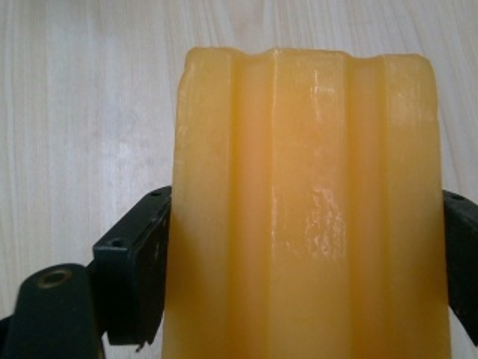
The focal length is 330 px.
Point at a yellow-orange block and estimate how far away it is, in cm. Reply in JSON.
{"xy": [306, 278], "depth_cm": 7.5}
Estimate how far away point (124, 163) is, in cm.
21.3
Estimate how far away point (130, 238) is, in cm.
6.7
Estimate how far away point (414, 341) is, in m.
0.07
